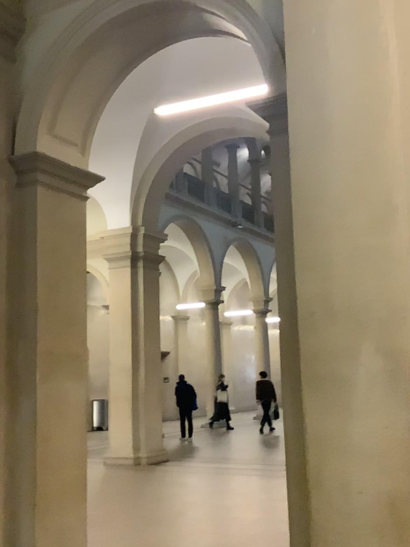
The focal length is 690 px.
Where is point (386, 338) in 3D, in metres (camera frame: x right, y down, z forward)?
(0.86, 0.31, 3.31)

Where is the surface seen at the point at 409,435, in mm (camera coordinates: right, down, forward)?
(944, 748, 3228)

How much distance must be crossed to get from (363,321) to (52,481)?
2.45m

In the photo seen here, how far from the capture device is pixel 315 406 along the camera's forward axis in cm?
354

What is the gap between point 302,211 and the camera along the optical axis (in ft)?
11.8

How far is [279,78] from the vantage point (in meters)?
3.75

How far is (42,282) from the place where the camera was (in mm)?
4817

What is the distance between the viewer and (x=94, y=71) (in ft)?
16.2

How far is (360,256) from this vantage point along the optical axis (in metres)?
3.42

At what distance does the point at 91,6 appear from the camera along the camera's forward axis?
182 inches

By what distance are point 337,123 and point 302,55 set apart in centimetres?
45

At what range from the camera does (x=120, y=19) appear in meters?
4.62

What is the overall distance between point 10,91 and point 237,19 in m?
1.74

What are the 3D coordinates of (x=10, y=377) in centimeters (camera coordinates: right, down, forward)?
(-130, 69, 460)

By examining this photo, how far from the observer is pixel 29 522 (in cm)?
446
